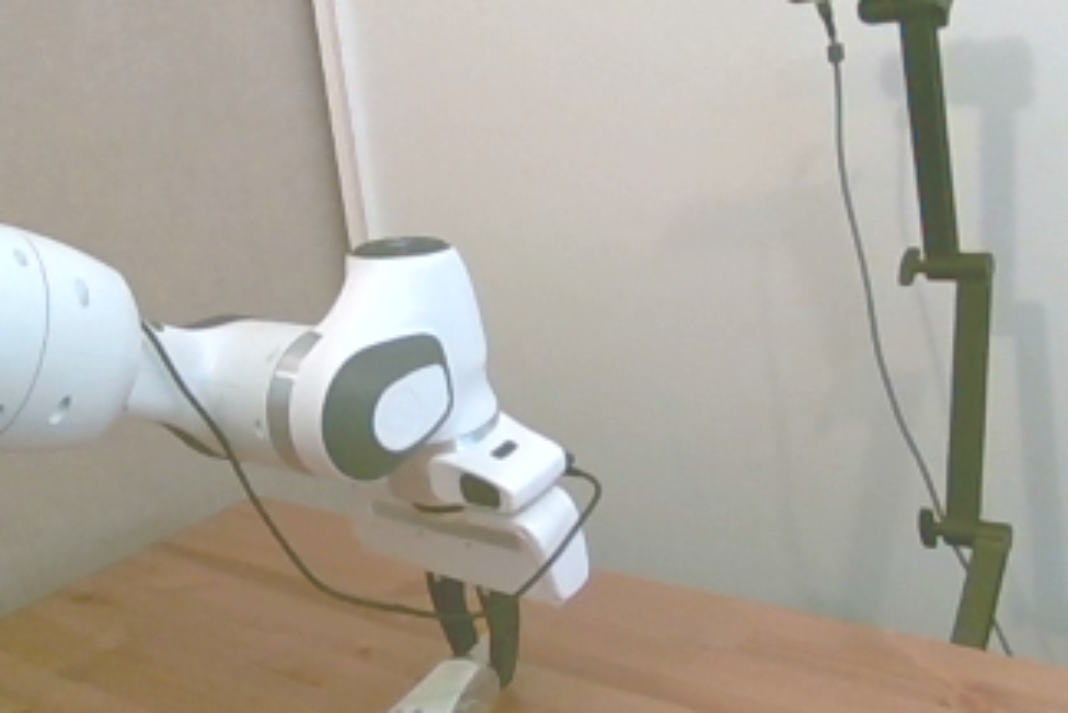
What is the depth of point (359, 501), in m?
0.969
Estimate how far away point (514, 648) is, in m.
0.957
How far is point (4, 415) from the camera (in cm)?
58.4
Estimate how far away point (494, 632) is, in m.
0.939
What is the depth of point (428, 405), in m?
0.801
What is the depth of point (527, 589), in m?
0.883
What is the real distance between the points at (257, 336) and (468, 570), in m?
0.232
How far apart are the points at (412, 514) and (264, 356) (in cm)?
19.7
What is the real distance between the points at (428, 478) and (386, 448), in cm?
9.7
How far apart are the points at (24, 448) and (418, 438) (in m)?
0.260
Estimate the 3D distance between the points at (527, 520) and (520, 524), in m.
0.006
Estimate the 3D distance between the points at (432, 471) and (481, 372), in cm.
7.4
